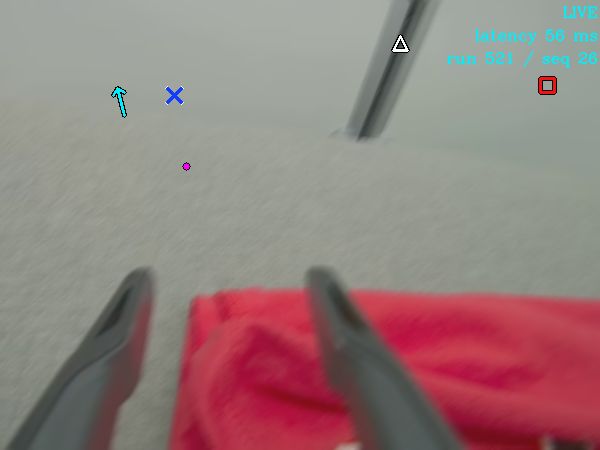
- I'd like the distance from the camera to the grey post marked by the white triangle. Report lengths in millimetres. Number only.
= 673
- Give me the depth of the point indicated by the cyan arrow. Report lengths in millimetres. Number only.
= 625
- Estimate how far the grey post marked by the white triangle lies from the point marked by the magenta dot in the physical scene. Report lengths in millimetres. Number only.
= 534
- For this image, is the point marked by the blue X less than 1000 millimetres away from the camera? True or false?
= true
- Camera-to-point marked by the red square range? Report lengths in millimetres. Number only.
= 730
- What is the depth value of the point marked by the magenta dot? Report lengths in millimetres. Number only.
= 267
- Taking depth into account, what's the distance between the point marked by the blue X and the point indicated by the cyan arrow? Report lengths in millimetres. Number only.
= 95
